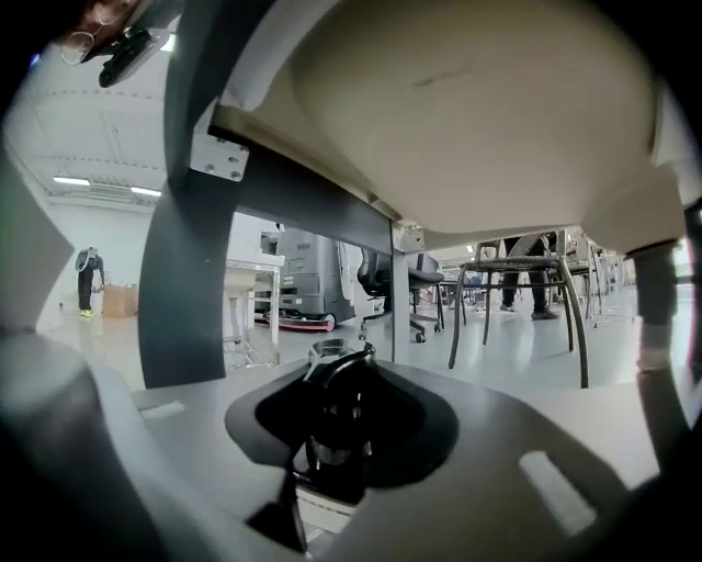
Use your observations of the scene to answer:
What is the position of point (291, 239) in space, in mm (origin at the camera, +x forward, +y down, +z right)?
(1412, -327, -497)

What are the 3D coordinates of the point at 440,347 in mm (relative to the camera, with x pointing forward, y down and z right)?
(782, 381, 501)

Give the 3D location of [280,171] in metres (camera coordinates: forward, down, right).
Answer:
(0.145, -0.106, -0.068)

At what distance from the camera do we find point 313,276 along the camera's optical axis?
128.4cm

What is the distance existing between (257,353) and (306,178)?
3.353 feet

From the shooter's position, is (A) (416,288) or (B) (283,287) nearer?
(A) (416,288)

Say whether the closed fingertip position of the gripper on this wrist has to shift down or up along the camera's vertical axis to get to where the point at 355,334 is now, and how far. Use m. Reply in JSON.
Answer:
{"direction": "down", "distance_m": 0.370}

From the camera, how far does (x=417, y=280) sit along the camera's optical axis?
940 millimetres

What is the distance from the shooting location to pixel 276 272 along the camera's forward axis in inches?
32.20

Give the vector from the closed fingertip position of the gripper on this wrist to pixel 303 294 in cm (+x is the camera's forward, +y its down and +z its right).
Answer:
(117.3, 9.0, -34.0)

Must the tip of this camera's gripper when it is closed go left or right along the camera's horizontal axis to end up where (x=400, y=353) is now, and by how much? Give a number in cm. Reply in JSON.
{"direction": "right", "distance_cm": 11.2}

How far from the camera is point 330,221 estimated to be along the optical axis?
0.195 metres

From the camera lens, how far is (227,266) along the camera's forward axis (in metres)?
0.659

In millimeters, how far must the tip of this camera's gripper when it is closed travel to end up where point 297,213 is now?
139

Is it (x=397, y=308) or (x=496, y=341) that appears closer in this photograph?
(x=397, y=308)

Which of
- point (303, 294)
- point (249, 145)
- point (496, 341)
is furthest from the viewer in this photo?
point (303, 294)

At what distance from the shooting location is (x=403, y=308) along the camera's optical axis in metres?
0.313

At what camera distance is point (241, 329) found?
1218mm

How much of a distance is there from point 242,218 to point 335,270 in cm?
95.6

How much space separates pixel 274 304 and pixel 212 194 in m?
0.773

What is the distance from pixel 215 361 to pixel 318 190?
7.86 inches

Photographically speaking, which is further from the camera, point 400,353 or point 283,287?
point 283,287

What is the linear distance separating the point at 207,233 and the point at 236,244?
1.430 meters

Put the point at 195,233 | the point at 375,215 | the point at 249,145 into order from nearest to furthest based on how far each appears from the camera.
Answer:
the point at 195,233
the point at 249,145
the point at 375,215

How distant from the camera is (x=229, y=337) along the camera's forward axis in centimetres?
108.3

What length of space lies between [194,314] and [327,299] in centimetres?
122.5

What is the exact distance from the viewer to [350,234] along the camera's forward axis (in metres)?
0.221
